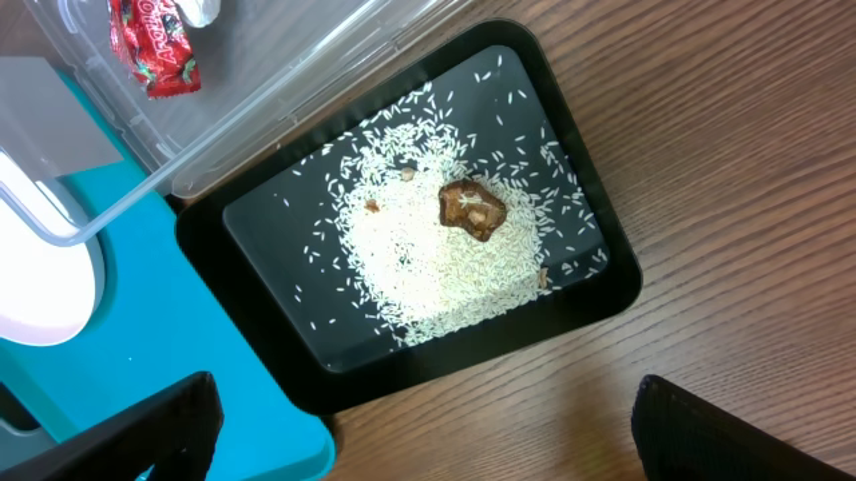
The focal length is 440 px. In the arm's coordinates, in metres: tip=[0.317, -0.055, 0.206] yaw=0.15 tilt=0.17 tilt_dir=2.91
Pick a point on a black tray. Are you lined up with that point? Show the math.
Black tray: pixel (328, 386)
Going straight down, the gripper lands at: (476, 184)
Error right in the picture ~ -0.115 m
Error up in the picture ~ -0.177 m
Picture right, in the arm's axes = (cos(yaw), sin(yaw)) = (cos(0.15), sin(0.15)) = (0.989, 0.149)
Picture up, in the arm's axes = (-sin(yaw), cos(yaw)) = (-0.149, 0.989)
Move = error right * picture right + error up * picture up = -0.115 * (0.989, 0.149) + (-0.177) * (-0.149, 0.989) = (-0.087, -0.192) m
New position = tip + move = (0.317, -0.055) + (-0.087, -0.192) = (0.230, -0.247) m
Length of the move = sqrt((-0.087)**2 + (-0.192)**2) = 0.211 m
Lined up (within 0.02 m)? 0.211 >= 0.02, so no
